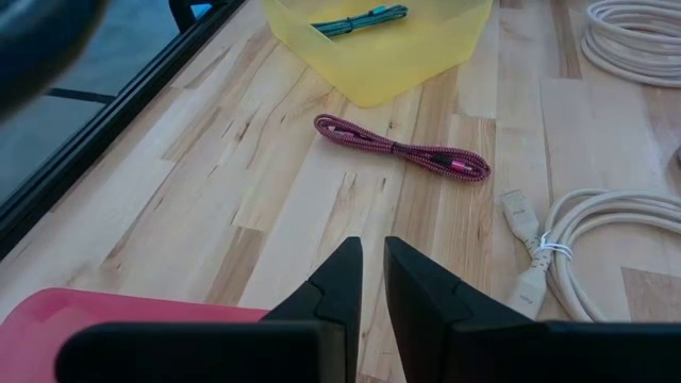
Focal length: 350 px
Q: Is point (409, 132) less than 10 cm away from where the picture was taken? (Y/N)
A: N.
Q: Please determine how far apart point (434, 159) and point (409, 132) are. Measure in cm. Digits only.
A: 5.4
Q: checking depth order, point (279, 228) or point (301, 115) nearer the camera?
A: point (279, 228)
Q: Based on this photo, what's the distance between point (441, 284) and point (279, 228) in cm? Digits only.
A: 23.7
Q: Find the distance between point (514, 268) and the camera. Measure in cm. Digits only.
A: 25.5
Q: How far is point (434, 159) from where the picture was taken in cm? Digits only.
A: 31.0
